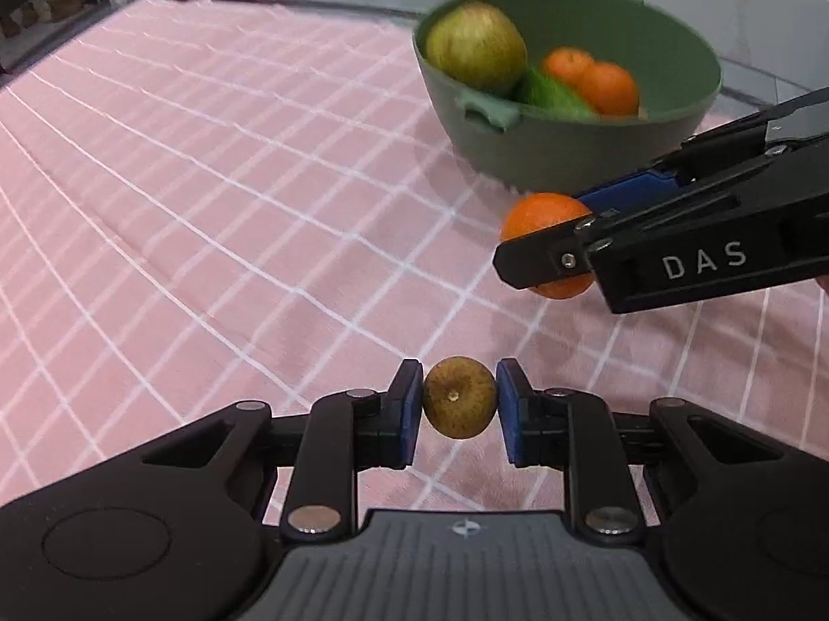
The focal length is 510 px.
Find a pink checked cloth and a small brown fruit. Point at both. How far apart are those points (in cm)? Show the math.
Pink checked cloth: pixel (191, 206), depth: about 32.6 cm
Small brown fruit: pixel (459, 398), depth: about 12.8 cm
Gap across the image: about 20.7 cm
Depth gap = 32.6 - 12.8 = 19.8 cm
Distance = sqrt(gap across the image^2 + depth gap^2) = sqrt(20.7^2 + 19.8^2) = 28.6 cm
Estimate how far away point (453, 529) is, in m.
0.06
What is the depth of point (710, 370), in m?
0.24
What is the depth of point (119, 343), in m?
0.25
